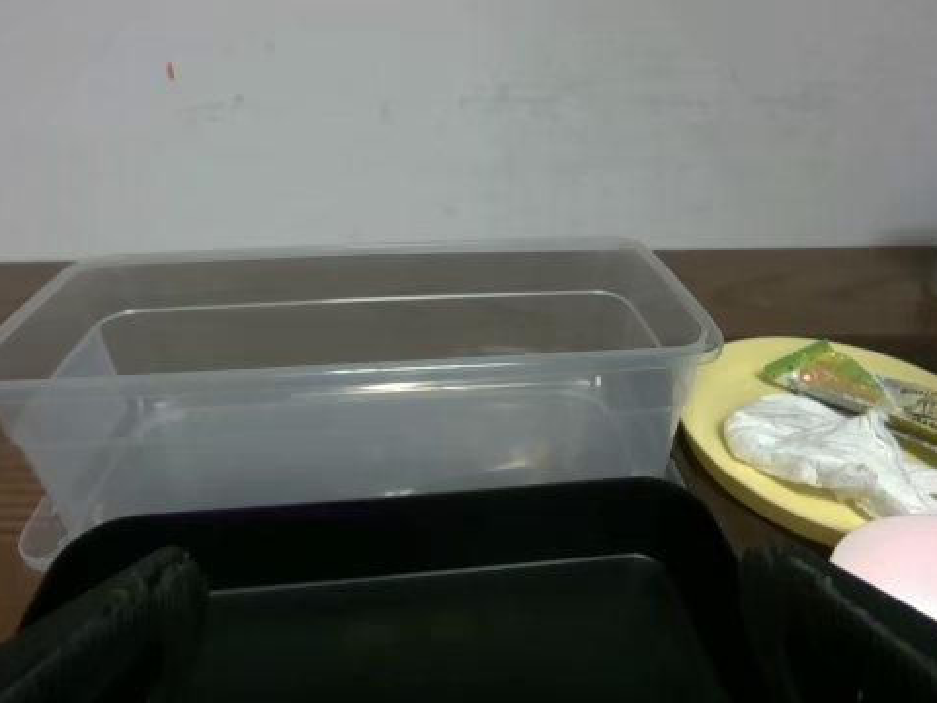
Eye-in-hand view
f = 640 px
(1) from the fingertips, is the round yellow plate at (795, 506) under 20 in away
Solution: yes
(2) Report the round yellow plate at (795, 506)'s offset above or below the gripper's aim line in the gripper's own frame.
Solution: down 5.6 in
